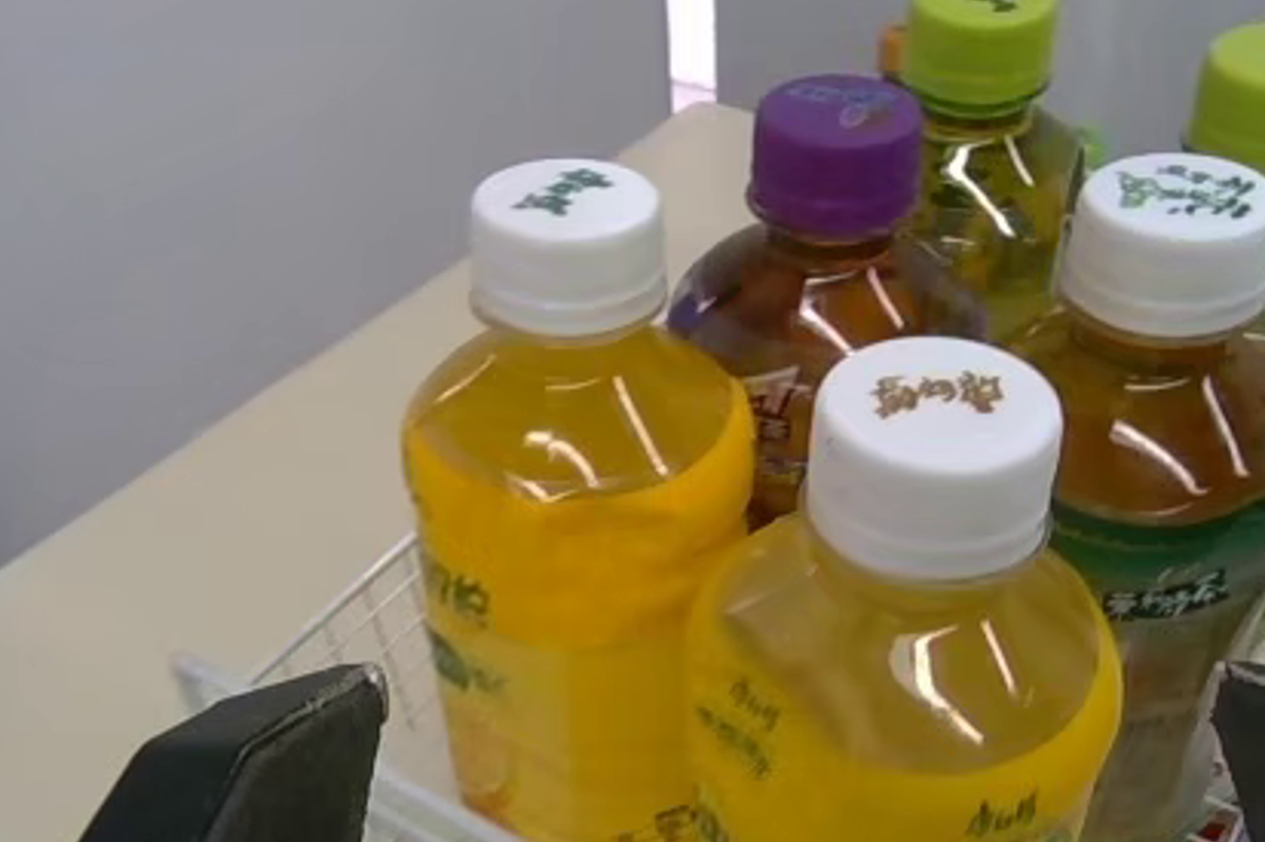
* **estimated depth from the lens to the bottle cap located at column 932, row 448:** 146 millimetres
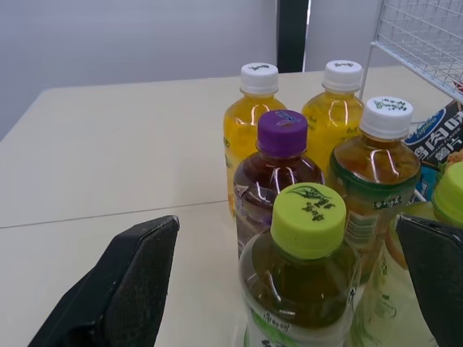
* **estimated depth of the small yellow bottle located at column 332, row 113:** 263 millimetres
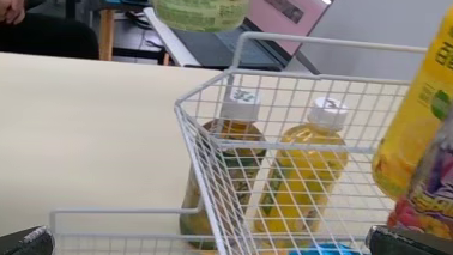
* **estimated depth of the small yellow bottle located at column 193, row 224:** 409 millimetres
